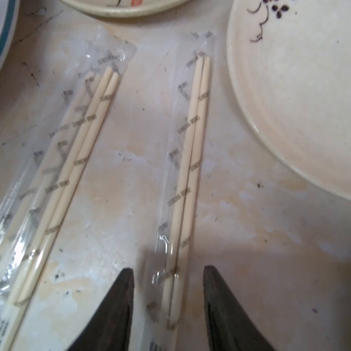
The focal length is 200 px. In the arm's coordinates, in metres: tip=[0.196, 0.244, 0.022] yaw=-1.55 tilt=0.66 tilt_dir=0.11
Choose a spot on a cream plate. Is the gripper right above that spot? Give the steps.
Cream plate: pixel (324, 121)
Spot straight below the gripper: (168, 276)
Offset right in the image: about 0.089 m
Offset up in the image: about 0.080 m
Image right, in the arm's axes = (cos(yaw), sin(yaw)) = (cos(-1.55), sin(-1.55)) = (0.021, -1.000)
Image up, in the arm's axes = (-sin(yaw), cos(yaw)) = (1.000, 0.021)
Move = offset right * image right + offset up * image up = 0.089 * (0.021, -1.000) + 0.080 * (1.000, 0.021) = (0.082, -0.087) m
Target = tip + move = (0.196, 0.244) + (0.082, -0.087) = (0.278, 0.157) m
Distance to move = sqrt(0.082^2 + (-0.087)^2) = 0.120 m
Lined up (within 0.02 m)? 0.120 >= 0.02, so no
